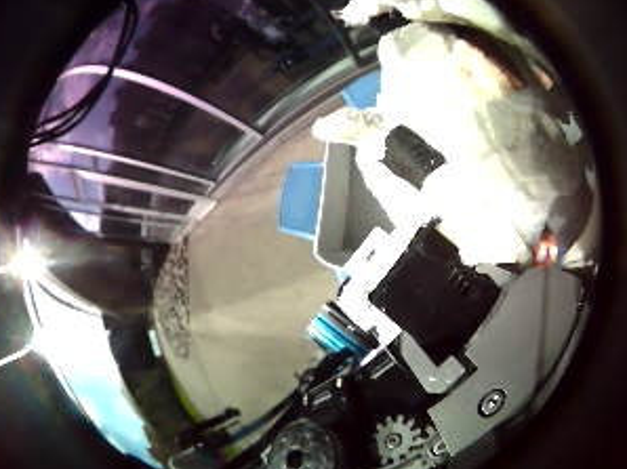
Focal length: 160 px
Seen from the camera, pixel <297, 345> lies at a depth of 1.45 m.
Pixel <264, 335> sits 1.70 m from the camera.
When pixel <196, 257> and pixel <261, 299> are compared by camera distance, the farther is pixel <196, 257>.
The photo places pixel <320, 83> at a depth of 1.10 m.
